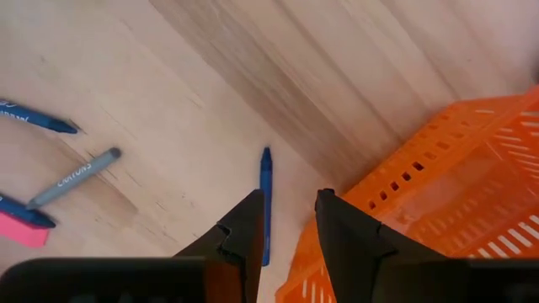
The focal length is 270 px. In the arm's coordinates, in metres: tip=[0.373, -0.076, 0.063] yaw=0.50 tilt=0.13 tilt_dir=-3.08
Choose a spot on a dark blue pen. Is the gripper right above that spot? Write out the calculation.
Dark blue pen: pixel (13, 110)
Spot straight below the gripper: (296, 151)
Offset right in the picture ~ -0.177 m
Offset up in the picture ~ 0.025 m
Picture right, in the arm's axes = (cos(yaw), sin(yaw)) = (cos(0.50), sin(0.50)) = (0.878, 0.479)
Picture up, in the arm's axes = (-sin(yaw), cos(yaw)) = (-0.479, 0.878)
Move = offset right * picture right + offset up * picture up = -0.177 * (0.878, 0.479) + 0.025 * (-0.479, 0.878) = (-0.167, -0.063) m
New position = tip + move = (0.373, -0.076) + (-0.167, -0.063) = (0.206, -0.139) m
Distance to move = sqrt((-0.167)**2 + (-0.063)**2) = 0.178 m
Lined up (within 0.02 m)? 0.178 >= 0.02, so no
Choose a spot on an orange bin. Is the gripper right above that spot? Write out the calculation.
Orange bin: pixel (450, 192)
Spot straight below the gripper: (296, 151)
Offset right in the picture ~ 0.097 m
Offset up in the picture ~ -0.023 m
Picture right, in the arm's axes = (cos(yaw), sin(yaw)) = (cos(0.50), sin(0.50)) = (0.878, 0.479)
Picture up, in the arm's axes = (-sin(yaw), cos(yaw)) = (-0.479, 0.878)
Move = offset right * picture right + offset up * picture up = 0.097 * (0.878, 0.479) + (-0.023) * (-0.479, 0.878) = (0.096, 0.026) m
New position = tip + move = (0.373, -0.076) + (0.096, 0.026) = (0.469, -0.050) m
Distance to move = sqrt(0.096**2 + 0.026**2) = 0.099 m
Lined up (within 0.02 m)? 0.099 >= 0.02, so no
